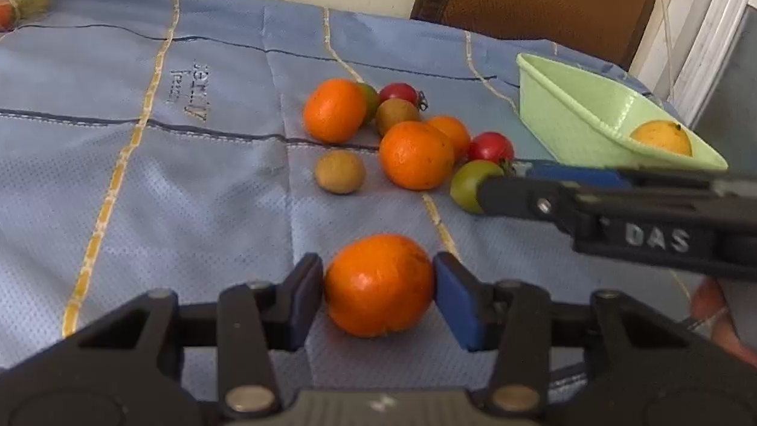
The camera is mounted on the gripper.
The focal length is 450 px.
More than 1.6cm wide: is that true of the orange mandarin? Answer in JSON.
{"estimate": true}

Which of the blue cloth and the orange mandarin is the camera farther from? Answer in JSON.
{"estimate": "blue cloth"}

